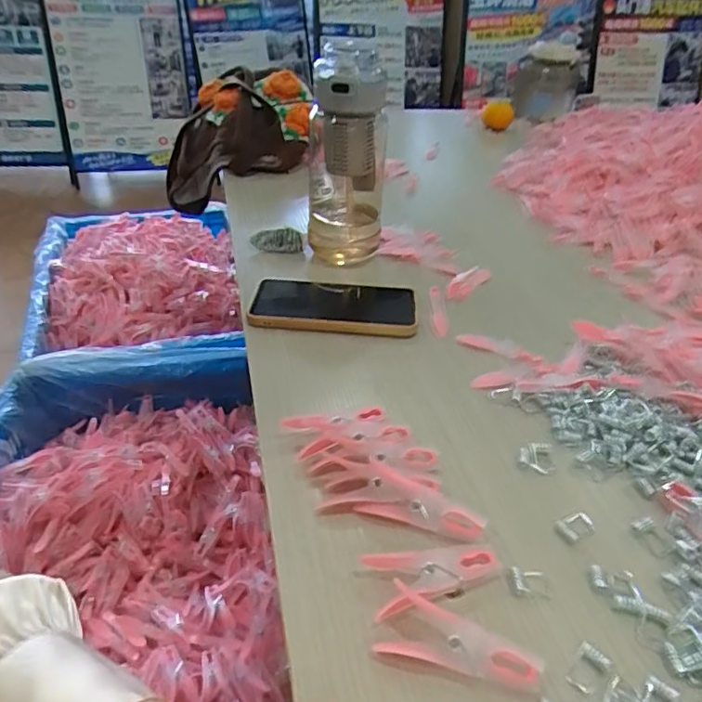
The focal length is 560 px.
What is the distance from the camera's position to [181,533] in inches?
32.20

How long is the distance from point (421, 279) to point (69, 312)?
86.5 centimetres

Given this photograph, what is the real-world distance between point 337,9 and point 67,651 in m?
2.430

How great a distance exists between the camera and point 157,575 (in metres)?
0.792

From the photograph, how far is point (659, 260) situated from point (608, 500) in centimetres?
37.9

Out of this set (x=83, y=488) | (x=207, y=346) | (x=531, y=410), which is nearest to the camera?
(x=531, y=410)

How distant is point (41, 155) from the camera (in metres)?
2.449

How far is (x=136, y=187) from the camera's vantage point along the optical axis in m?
2.624

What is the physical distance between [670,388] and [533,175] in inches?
19.25

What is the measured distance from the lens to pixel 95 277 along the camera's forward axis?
1.194 m

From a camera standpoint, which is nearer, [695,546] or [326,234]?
[695,546]

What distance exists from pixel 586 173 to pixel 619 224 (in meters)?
0.143

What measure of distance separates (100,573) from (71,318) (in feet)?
1.845

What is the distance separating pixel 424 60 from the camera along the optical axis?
7.996ft

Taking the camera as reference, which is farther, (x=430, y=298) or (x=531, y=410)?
(x=430, y=298)

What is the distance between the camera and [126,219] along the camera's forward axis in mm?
1368

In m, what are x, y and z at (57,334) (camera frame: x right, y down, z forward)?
(-0.584, -0.032, 1.110)

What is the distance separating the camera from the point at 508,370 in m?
0.464

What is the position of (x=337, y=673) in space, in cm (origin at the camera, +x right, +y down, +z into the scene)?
(-0.7, 15.8, 27.4)

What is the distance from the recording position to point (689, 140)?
0.865 meters

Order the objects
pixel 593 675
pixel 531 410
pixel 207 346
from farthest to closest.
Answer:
pixel 207 346 → pixel 531 410 → pixel 593 675

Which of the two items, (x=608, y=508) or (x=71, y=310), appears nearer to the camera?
(x=608, y=508)

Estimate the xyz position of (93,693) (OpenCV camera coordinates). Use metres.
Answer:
(-0.113, 0.150, 0.245)
